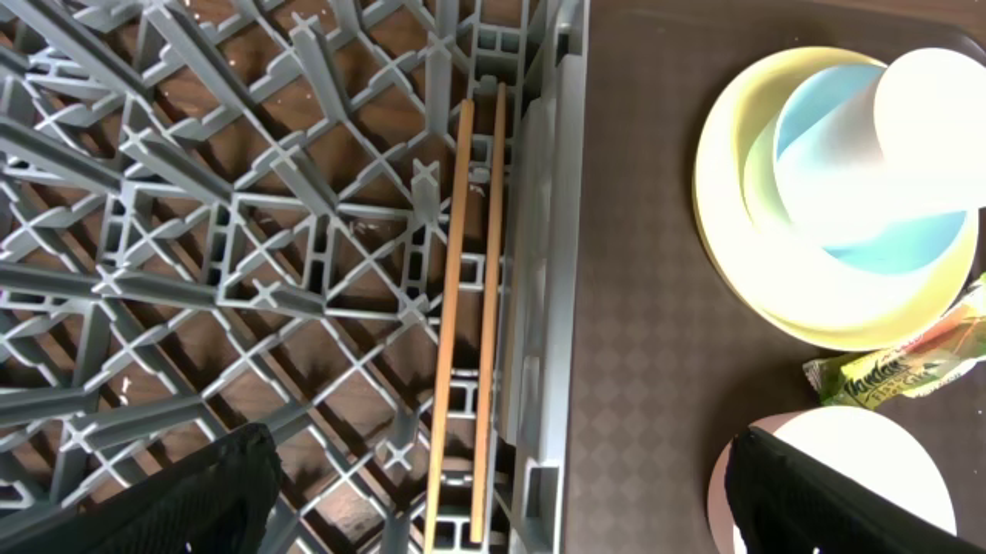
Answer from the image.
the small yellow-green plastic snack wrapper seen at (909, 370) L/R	Right.
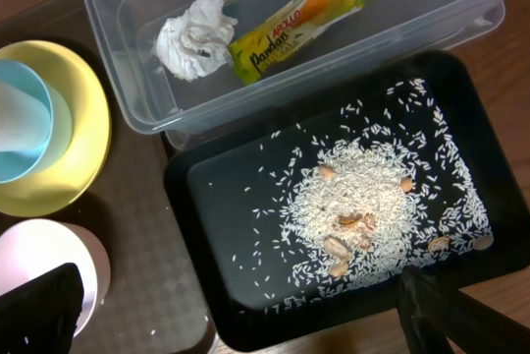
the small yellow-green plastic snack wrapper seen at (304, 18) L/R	Right.
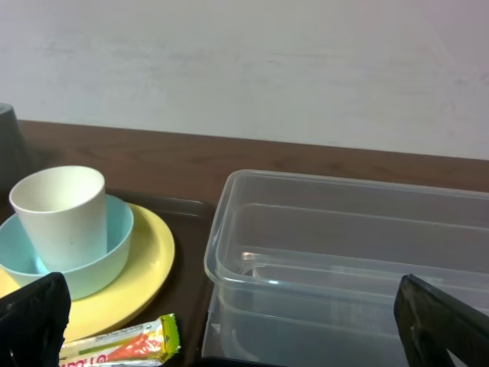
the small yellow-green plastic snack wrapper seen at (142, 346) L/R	Left.
